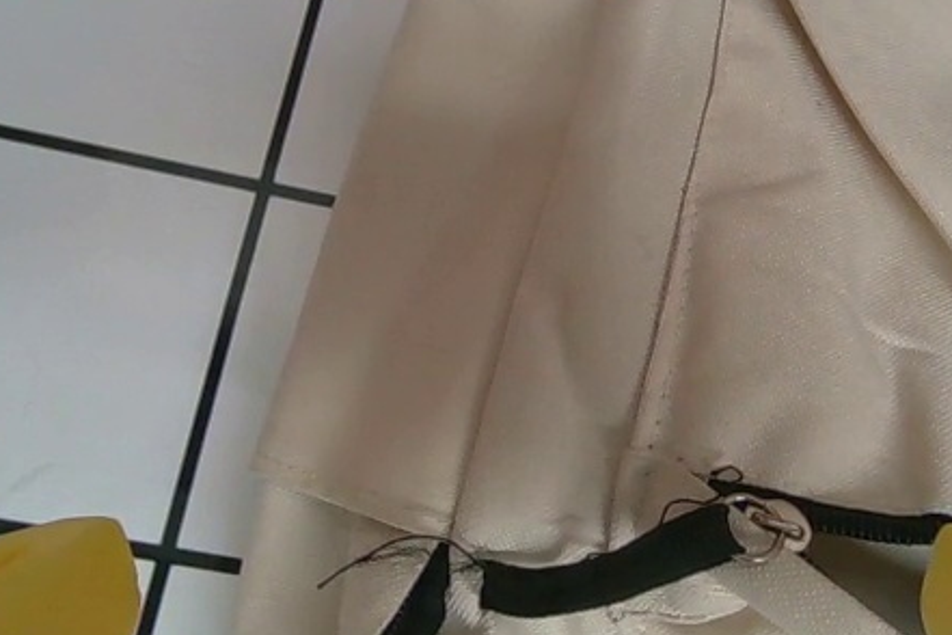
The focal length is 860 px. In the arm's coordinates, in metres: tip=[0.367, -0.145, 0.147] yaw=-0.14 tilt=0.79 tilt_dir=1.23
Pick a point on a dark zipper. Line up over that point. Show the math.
Dark zipper: at (568, 577)
Spot straight below the gripper: (455, 546)
Offset right in the image ≈ 0.021 m
Offset up in the image ≈ -0.005 m
Image right, in the arm's axes = (cos(yaw), sin(yaw)) = (cos(-0.14), sin(-0.14)) = (0.990, -0.140)
Image up, in the arm's axes = (-sin(yaw), cos(yaw)) = (0.140, 0.990)
Move = offset right × image right + offset up × image up = 0.021 × (0.990, -0.140) + (-0.005) × (0.140, 0.990) = (0.020, -0.008) m
New position = tip + move = (0.367, -0.145) + (0.020, -0.008) = (0.387, -0.153) m
Distance to move = √(0.020² + (-0.008)²) = 0.022 m
Lined up before the move (within 0.02 m)? 0.022 ≥ 0.02, so no
